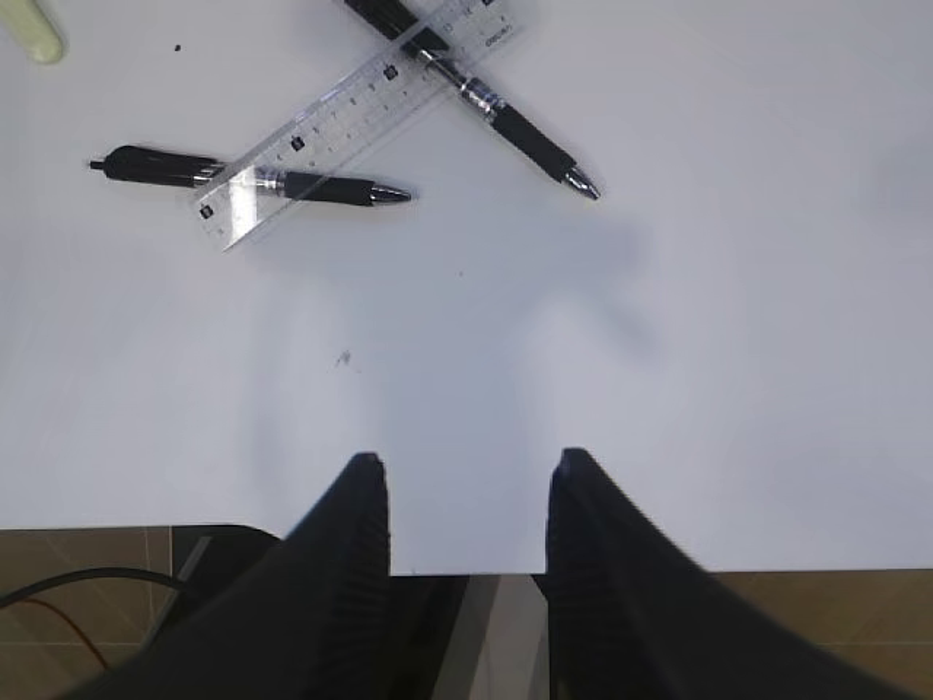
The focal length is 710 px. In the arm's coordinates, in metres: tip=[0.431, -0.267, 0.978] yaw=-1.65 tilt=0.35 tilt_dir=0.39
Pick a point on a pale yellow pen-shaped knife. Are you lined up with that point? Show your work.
Pale yellow pen-shaped knife: pixel (34, 29)
Going straight down, the gripper lands at: (525, 332)
Error right in the image ≈ -0.224 m
Error up in the image ≈ 0.135 m
Image right, in the arm's axes = (cos(yaw), sin(yaw)) = (cos(-1.65), sin(-1.65)) = (-0.079, -0.997)
Image up, in the arm's axes = (-sin(yaw), cos(yaw)) = (0.997, -0.079)
Move = error right * image right + error up * image up = -0.224 * (-0.079, -0.997) + 0.135 * (0.997, -0.079) = (0.152, 0.213) m
New position = tip + move = (0.431, -0.267) + (0.152, 0.213) = (0.583, -0.054) m
Distance to move = sqrt(0.152^2 + 0.213^2) = 0.262 m
Lined up (within 0.02 m)? 0.262 >= 0.02, so no
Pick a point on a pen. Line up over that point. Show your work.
Pen: pixel (535, 145)
Going straight down, the gripper lands at: (525, 332)
Error right in the image ≈ 0.003 m
Error up in the image ≈ 0.077 m
Image right, in the arm's axes = (cos(yaw), sin(yaw)) = (cos(-1.65), sin(-1.65)) = (-0.079, -0.997)
Image up, in the arm's axes = (-sin(yaw), cos(yaw)) = (0.997, -0.079)
Move = error right * image right + error up * image up = 0.003 * (-0.079, -0.997) + 0.077 * (0.997, -0.079) = (0.077, -0.009) m
New position = tip + move = (0.431, -0.267) + (0.077, -0.009) = (0.508, -0.276) m
Distance to move = sqrt(0.077^2 + (-0.009)^2) = 0.078 m
Lined up before the move (within 0.02 m)? 0.078 >= 0.02, so no
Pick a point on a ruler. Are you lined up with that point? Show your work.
Ruler: pixel (368, 105)
Going straight down, the gripper lands at: (525, 332)
Error right in the image ≈ -0.068 m
Error up in the image ≈ 0.096 m
Image right, in the arm's axes = (cos(yaw), sin(yaw)) = (cos(-1.65), sin(-1.65)) = (-0.079, -0.997)
Image up, in the arm's axes = (-sin(yaw), cos(yaw)) = (0.997, -0.079)
Move = error right * image right + error up * image up = -0.068 * (-0.079, -0.997) + 0.096 * (0.997, -0.079) = (0.101, 0.060) m
New position = tip + move = (0.431, -0.267) + (0.101, 0.060) = (0.532, -0.207) m
Distance to move = sqrt(0.101^2 + 0.060^2) = 0.117 m
Lined up (within 0.02 m)? 0.117 >= 0.02, so no
